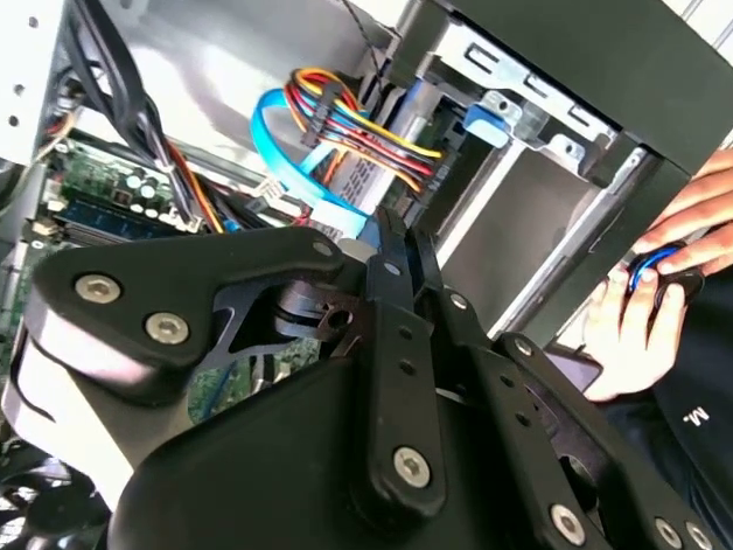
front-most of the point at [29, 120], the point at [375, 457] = The point at [375, 457]
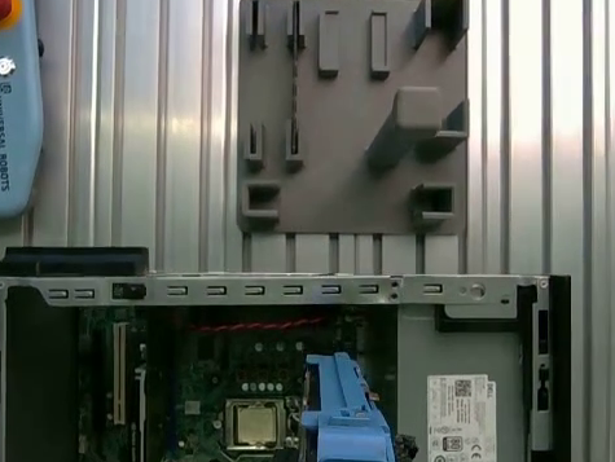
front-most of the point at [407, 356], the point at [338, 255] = The point at [407, 356]
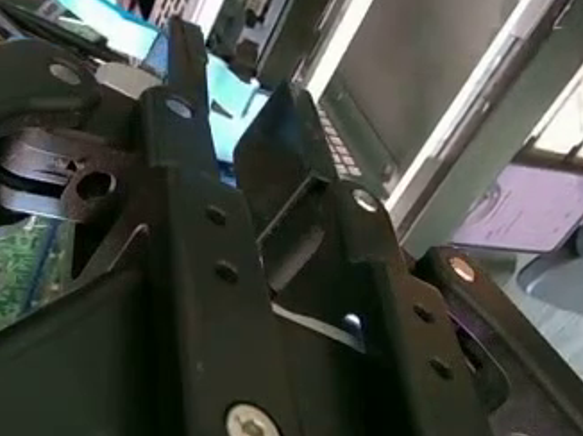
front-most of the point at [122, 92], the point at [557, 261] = The point at [122, 92]
